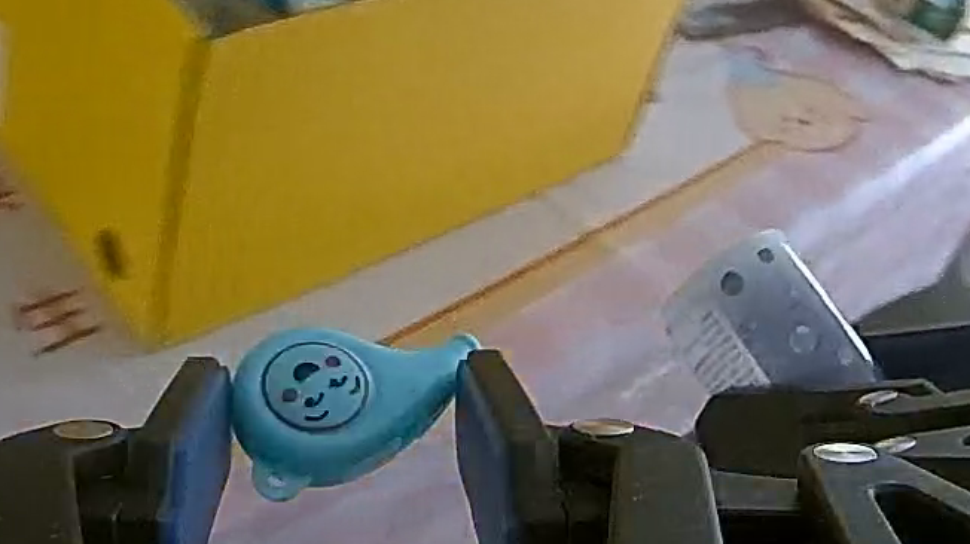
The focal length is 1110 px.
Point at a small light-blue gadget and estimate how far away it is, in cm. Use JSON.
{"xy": [328, 405], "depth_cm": 14.8}
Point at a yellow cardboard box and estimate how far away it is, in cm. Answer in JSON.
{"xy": [219, 177], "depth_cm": 31.3}
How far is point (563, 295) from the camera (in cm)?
40.8
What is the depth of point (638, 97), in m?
0.467
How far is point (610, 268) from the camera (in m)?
0.426
